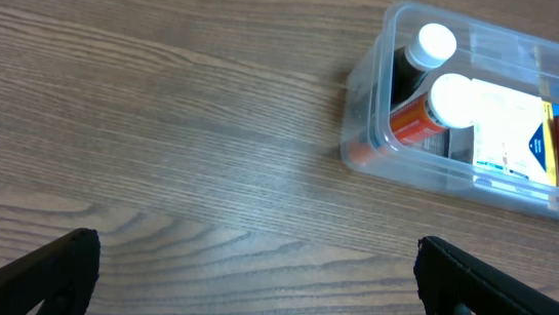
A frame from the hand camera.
Would you need to slide right to line up with the container at pixel column 505, row 57? Reply YES or NO.
=> YES
Along the gripper's pointing direction, would the container at pixel column 505, row 57 lie beyond a 50 centimetres advance? Reply YES or NO.
=> NO
